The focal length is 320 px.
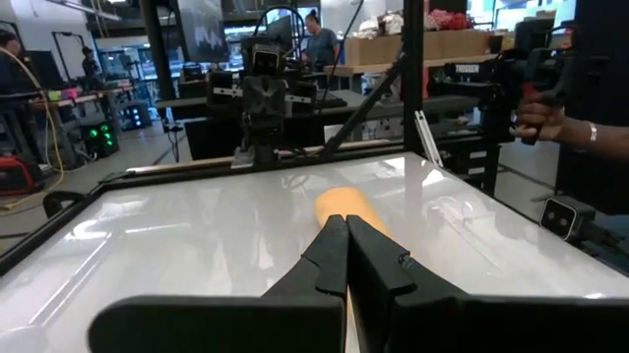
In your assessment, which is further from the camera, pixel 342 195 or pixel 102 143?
pixel 102 143

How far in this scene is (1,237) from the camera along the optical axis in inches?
101.24

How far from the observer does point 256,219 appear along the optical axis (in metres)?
0.565

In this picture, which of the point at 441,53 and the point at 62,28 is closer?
the point at 441,53

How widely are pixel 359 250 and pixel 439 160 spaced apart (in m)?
0.719

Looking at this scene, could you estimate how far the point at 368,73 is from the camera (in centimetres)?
225.9

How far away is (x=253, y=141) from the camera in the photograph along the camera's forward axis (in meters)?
0.771

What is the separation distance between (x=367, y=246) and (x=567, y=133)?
2.105ft

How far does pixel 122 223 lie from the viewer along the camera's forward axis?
1.965 ft

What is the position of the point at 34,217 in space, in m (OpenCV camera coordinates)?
(-2.527, 0.374, 2.871)

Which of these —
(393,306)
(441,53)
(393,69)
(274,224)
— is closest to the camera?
(393,306)

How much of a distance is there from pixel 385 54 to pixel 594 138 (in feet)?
5.813

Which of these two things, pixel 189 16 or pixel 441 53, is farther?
pixel 441 53

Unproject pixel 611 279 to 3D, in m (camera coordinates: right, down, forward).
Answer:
(0.326, 0.114, 0.342)

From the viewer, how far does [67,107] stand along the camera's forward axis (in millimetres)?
4177

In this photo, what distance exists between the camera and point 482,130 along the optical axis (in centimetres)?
85.4

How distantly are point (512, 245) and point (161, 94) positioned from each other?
4.009ft

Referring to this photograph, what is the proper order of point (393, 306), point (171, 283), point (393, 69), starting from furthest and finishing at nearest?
point (393, 69) → point (171, 283) → point (393, 306)

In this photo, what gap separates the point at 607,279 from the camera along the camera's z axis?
34.3 cm

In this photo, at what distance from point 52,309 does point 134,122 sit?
5467 mm

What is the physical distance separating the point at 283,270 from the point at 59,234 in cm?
46.0

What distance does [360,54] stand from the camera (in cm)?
218.2

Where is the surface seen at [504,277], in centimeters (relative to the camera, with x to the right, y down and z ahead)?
(22.2, 11.9, 36.6)
